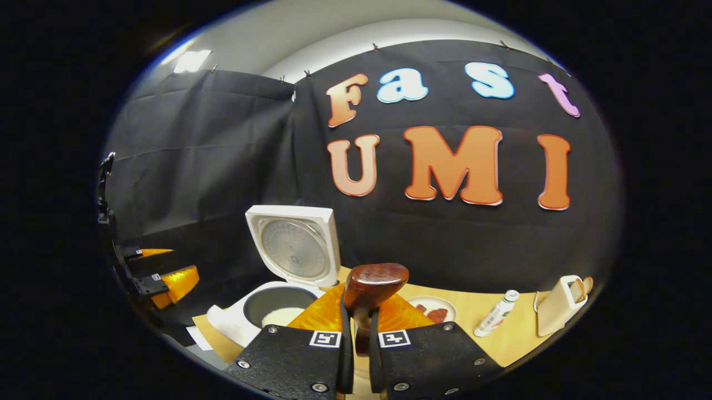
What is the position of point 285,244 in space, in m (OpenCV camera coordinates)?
(-0.173, 0.111, 0.399)

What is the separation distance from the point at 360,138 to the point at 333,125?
0.216 metres

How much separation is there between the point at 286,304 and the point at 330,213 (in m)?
0.359

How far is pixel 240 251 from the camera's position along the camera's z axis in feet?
2.540

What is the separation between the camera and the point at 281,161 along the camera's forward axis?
1.004m

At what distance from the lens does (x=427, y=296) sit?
50.8 cm

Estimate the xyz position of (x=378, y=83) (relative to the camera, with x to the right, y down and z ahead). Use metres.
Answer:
(0.104, -0.657, 0.661)

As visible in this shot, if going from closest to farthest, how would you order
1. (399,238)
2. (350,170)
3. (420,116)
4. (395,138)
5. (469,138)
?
(469,138), (420,116), (395,138), (399,238), (350,170)

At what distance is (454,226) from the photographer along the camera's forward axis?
0.592 metres

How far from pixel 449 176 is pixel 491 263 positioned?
0.423m

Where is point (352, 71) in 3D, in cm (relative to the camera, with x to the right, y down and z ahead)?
(-2.5, -83.4, 72.7)

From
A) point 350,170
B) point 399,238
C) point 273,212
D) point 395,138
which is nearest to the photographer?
point 273,212

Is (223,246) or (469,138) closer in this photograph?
(469,138)

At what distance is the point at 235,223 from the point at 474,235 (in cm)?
108.1

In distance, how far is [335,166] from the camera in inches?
36.33

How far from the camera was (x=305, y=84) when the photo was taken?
3.131 feet

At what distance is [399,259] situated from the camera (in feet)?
2.514

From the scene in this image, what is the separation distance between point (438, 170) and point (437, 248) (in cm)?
34.7

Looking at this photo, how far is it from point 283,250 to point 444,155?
623 mm

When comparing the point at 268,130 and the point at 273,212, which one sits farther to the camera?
the point at 268,130

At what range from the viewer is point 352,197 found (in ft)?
2.892

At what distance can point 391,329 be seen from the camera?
7.2 centimetres

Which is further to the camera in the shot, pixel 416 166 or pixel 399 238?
pixel 399 238
